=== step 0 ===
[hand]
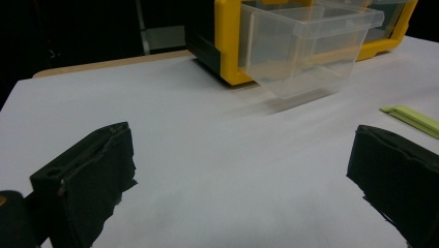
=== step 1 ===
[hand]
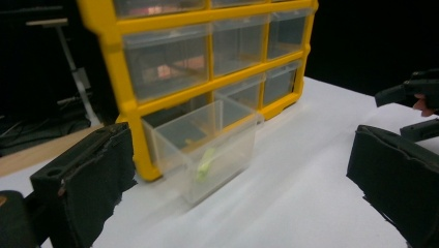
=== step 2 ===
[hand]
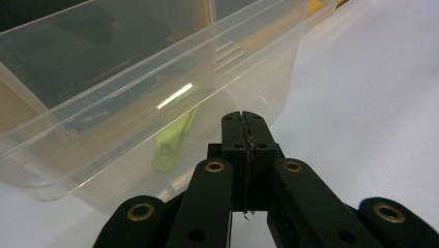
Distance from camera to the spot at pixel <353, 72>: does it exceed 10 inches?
nope
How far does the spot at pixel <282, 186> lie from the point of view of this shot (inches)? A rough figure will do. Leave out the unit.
3
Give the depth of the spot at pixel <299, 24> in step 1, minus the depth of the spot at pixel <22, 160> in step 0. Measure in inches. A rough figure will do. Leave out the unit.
9
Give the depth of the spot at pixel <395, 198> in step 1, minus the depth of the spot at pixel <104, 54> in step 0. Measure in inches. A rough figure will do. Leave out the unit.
-59
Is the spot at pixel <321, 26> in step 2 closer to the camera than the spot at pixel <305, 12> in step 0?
yep
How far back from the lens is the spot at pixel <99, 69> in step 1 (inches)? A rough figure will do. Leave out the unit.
10
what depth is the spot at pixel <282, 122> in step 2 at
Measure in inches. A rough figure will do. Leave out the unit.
7
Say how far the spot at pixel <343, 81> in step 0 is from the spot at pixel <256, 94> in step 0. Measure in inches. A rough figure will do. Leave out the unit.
6
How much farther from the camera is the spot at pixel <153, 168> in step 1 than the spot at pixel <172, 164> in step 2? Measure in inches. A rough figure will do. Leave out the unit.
6
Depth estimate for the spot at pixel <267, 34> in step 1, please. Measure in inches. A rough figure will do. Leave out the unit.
15
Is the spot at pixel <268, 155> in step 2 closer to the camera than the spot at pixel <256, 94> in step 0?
yep
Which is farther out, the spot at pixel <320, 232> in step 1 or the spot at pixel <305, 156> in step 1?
spot at pixel <305, 156> in step 1
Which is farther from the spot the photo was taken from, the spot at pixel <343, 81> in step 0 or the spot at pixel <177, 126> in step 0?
spot at pixel <343, 81> in step 0
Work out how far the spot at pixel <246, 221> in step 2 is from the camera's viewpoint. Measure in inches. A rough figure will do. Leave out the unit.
5
